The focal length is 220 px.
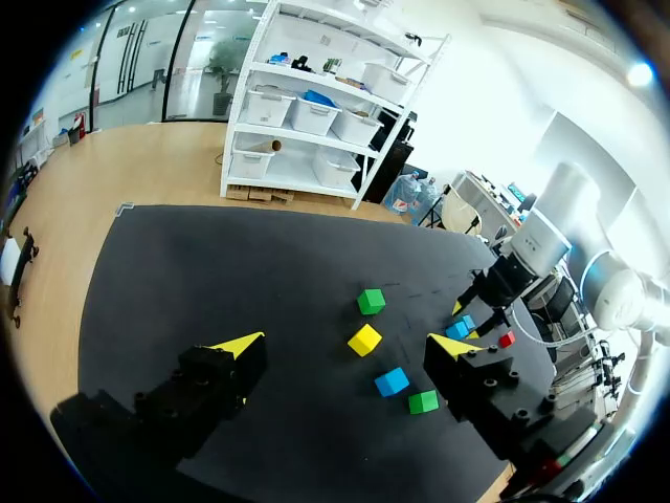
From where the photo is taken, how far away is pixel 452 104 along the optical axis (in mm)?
1885

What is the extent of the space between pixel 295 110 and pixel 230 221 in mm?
1185

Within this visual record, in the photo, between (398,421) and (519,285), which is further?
(519,285)

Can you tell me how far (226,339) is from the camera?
0.229m

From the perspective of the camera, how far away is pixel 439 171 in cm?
257.0

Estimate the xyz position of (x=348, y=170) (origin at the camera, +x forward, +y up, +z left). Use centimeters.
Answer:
(161.5, 66.1, -2.4)

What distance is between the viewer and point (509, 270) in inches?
11.65

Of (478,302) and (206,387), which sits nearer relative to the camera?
(206,387)

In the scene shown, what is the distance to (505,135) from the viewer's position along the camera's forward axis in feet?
7.223

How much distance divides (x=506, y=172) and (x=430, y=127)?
5.704 ft

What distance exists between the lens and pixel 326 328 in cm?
30.0

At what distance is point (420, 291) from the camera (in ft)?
1.428

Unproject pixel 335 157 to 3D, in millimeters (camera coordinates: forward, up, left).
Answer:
(1680, 804, 77)

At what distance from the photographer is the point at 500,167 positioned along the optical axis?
8.532 feet

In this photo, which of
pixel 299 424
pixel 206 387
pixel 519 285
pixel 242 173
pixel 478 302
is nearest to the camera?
pixel 206 387

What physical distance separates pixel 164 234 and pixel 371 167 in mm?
1768

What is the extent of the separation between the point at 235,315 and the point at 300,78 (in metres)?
1.358

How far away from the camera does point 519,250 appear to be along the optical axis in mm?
272

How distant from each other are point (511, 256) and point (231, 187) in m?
1.677

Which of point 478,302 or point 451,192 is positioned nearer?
point 478,302

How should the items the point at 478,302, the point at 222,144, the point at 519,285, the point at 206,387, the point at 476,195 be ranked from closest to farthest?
the point at 206,387
the point at 519,285
the point at 478,302
the point at 222,144
the point at 476,195

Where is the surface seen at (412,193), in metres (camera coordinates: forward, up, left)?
(2.001, 0.605, -0.657)

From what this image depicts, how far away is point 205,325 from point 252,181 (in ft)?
4.579
